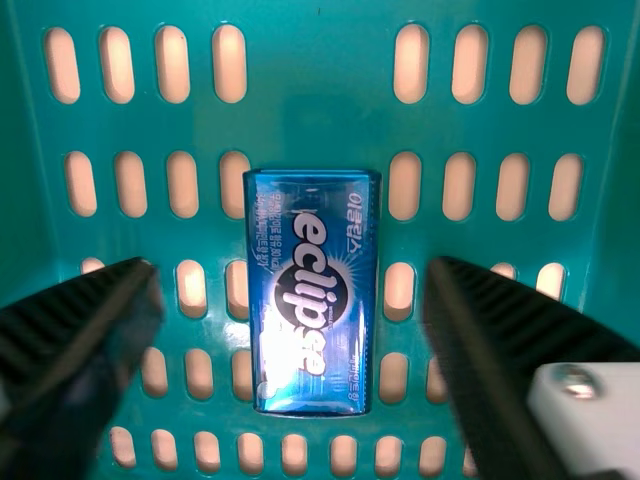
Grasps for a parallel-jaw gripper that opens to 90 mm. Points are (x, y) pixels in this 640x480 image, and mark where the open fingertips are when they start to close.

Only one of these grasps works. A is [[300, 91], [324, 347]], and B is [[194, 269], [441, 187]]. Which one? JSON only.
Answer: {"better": "B", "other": "finger_hits_object"}

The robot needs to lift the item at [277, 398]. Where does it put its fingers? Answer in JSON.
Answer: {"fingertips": [[223, 282], [403, 282]]}

